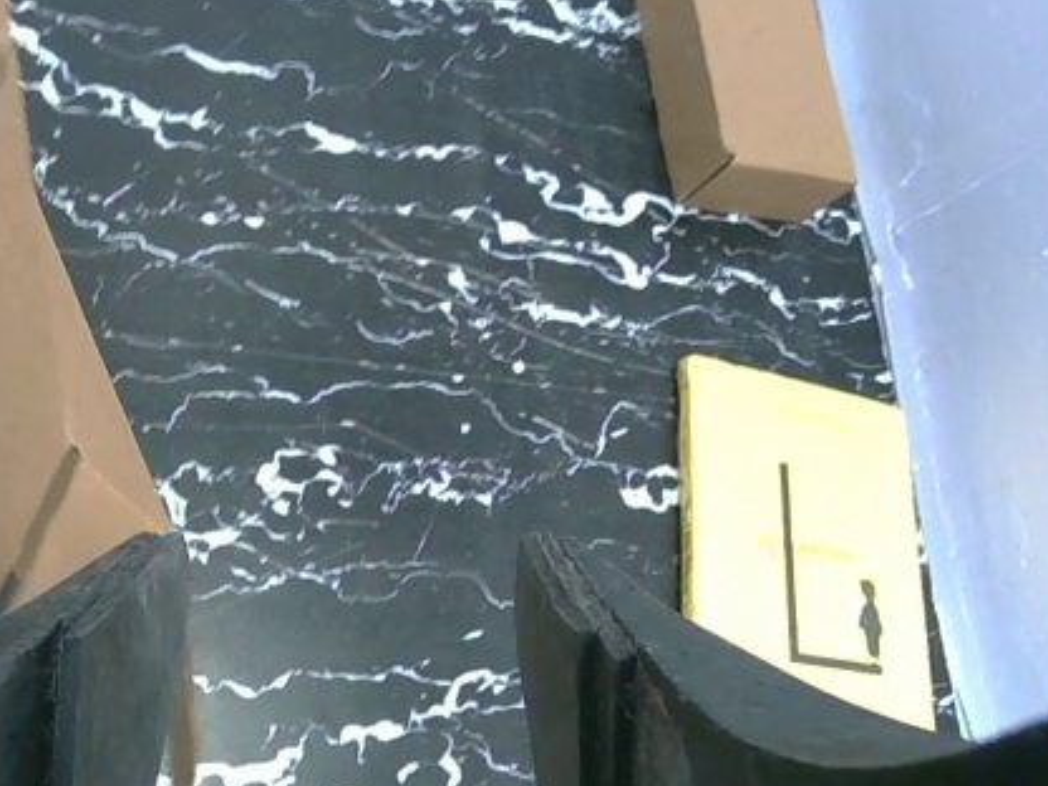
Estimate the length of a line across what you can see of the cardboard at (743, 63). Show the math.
Real size ≈ 10.7 cm
Opposite edges: (653, 86), (822, 45)
Apparent size = sqrt((822 - 653)^2 + (86 - 45)^2) = 174 px
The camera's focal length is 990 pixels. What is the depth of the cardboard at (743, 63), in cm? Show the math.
Depth = focal length * real size / apparent size = 990 * 10.7 / 174 = 60.9 cm
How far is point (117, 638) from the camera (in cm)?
11.5
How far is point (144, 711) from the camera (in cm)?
12.6
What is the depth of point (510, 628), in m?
0.470
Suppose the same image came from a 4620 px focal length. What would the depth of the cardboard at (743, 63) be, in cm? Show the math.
Depth = focal length * real size / apparent size = 4620 * 10.7 / 174 = 284.1 cm
